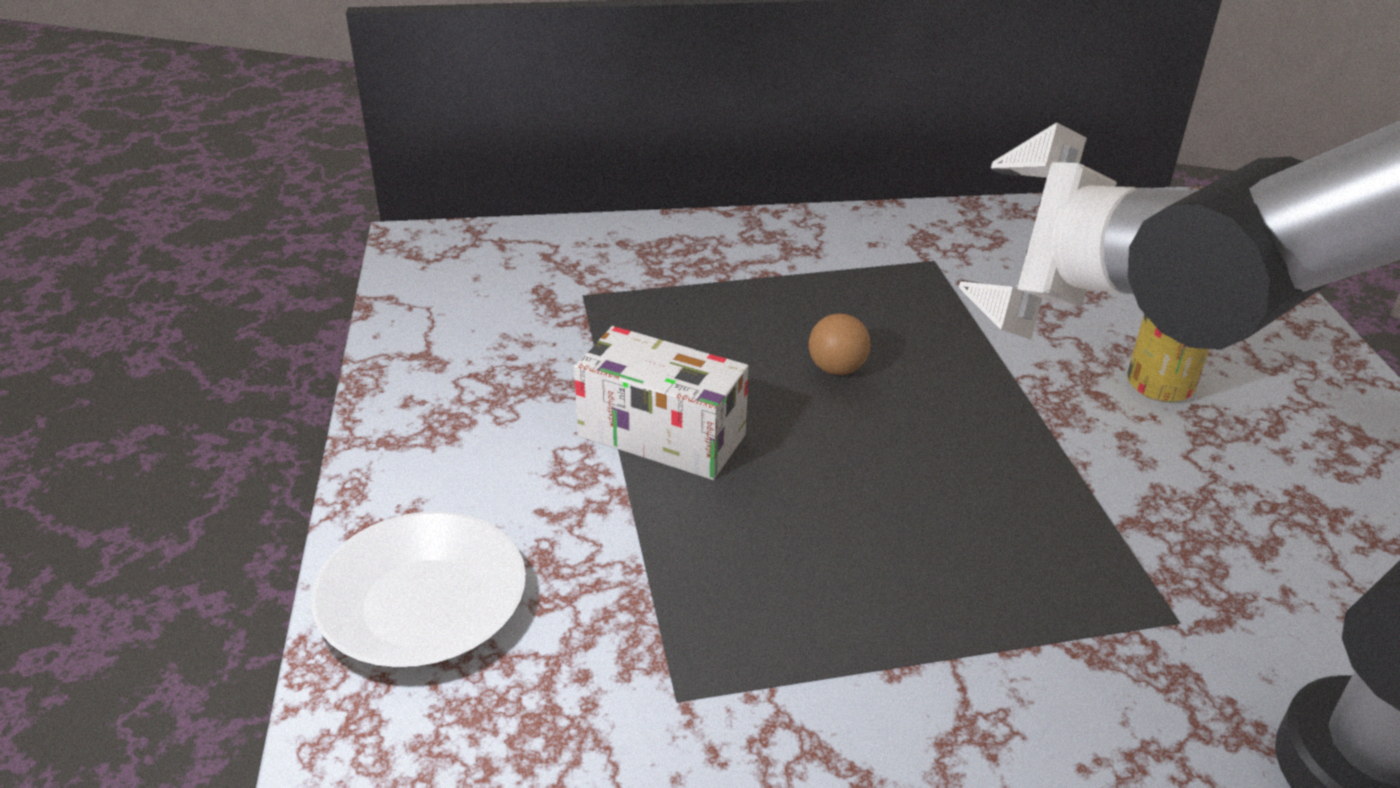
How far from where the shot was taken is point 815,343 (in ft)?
3.626

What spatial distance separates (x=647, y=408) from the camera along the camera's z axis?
99.7 centimetres

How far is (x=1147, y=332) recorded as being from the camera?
3.540 ft

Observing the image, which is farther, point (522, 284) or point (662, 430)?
point (522, 284)

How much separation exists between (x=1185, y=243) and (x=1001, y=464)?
0.382 metres

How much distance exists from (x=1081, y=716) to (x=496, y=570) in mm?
433

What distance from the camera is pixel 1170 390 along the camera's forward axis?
42.94 inches

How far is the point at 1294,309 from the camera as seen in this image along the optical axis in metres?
1.232

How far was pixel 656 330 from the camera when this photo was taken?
1.184m

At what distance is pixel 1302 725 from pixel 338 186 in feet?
8.857

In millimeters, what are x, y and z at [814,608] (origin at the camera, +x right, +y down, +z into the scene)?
(85, 160, 899)

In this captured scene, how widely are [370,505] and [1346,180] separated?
73.0 cm

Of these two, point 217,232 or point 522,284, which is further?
point 217,232

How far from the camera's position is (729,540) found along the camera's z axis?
3.133ft

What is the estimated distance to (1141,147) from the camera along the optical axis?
154.0cm

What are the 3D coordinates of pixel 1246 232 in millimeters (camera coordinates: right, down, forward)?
(294, -87, 648)

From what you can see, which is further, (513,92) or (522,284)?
(513,92)

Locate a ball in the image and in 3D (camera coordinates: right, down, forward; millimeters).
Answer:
(839, 344), at (126, -45, 1092)
